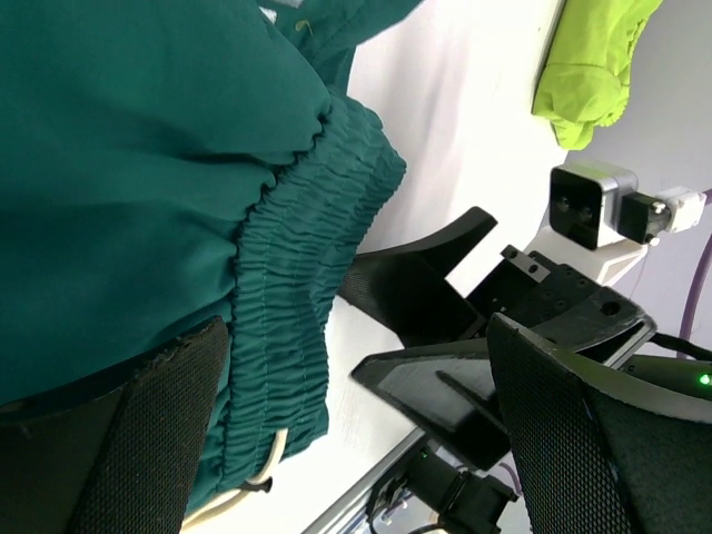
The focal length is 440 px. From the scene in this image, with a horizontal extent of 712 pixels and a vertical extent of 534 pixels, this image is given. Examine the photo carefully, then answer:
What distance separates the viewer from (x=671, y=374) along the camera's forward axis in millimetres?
234

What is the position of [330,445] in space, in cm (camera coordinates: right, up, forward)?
(-2.5, -15.2, 37.6)

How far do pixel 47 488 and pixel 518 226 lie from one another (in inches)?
23.00

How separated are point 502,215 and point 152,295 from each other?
0.441 metres

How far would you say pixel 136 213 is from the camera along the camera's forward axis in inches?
4.70

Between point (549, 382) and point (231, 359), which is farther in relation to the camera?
point (231, 359)

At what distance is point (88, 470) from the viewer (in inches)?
2.92

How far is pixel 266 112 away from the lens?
0.404ft

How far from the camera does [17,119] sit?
0.288ft

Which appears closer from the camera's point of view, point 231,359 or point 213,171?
point 213,171

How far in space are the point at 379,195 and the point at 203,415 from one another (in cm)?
11.7

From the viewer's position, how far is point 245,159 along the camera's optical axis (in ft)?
0.442

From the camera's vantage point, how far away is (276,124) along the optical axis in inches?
5.03

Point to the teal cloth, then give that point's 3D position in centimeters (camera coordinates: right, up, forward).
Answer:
(135, 167), at (-5.8, 2.7, 11.0)

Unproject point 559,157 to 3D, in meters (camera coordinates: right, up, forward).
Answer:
(0.282, 0.163, 0.598)

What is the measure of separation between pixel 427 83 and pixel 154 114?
0.680 feet

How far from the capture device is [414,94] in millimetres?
263

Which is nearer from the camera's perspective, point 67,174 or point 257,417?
point 67,174
